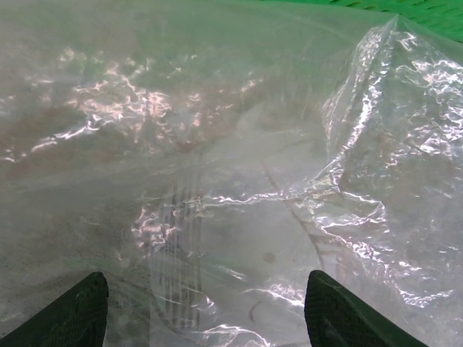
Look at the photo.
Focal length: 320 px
fingertips to the green basket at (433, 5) along approach axis - 89 mm
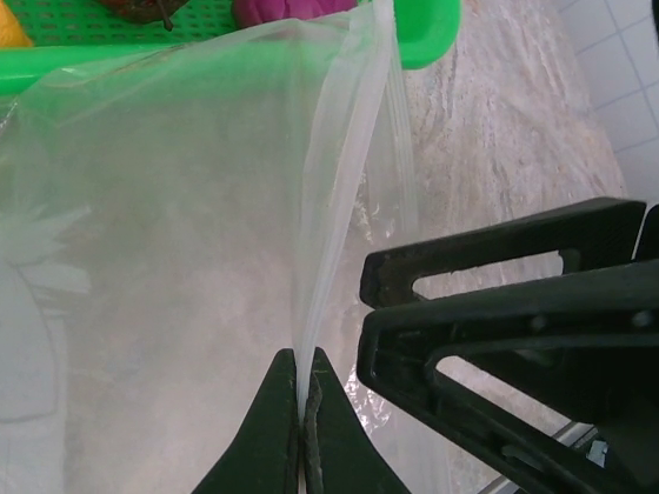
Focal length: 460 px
fingertips to the bag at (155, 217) along approach axis - 150 mm
